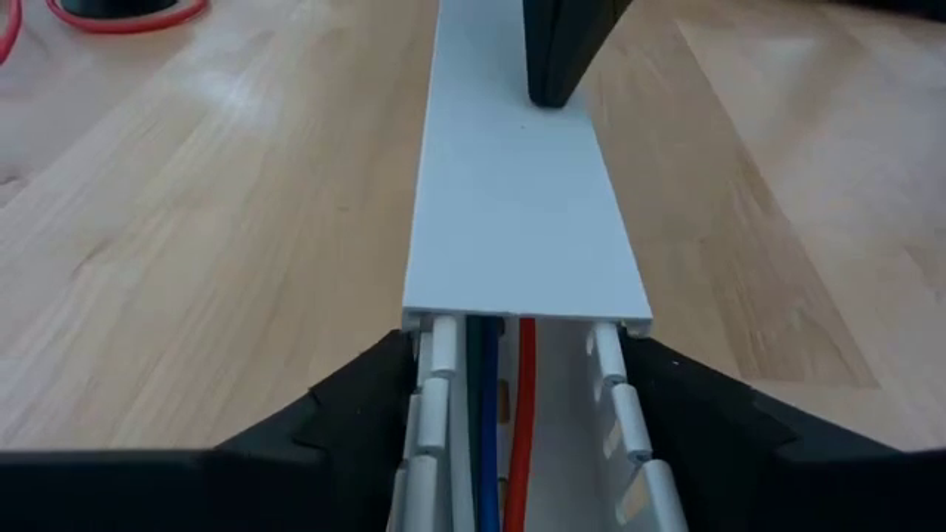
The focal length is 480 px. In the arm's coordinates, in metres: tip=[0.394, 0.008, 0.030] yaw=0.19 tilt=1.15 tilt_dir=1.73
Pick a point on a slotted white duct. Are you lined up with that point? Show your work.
Slotted white duct: at (572, 429)
Where the gripper would land if lowered straight down: (521, 353)
Error right in the picture ≈ 0.018 m
Error up in the picture ≈ -0.002 m
Picture right, in the arm's axes = (cos(yaw), sin(yaw)) = (cos(0.19), sin(0.19)) = (0.982, 0.189)
Picture up, in the arm's axes = (-sin(yaw), cos(yaw)) = (-0.189, 0.982)
Move = error right · picture right + error up · picture up = 0.018 · (0.982, 0.189) + (-0.002) · (-0.189, 0.982) = (0.018, 0.001) m
New position = tip + move = (0.394, 0.008) + (0.018, 0.001) = (0.412, 0.009) m
Distance to move = √(0.018² + 0.001²) = 0.018 m
Lined up (within 0.02 m)? 0.018 < 0.02, so yes
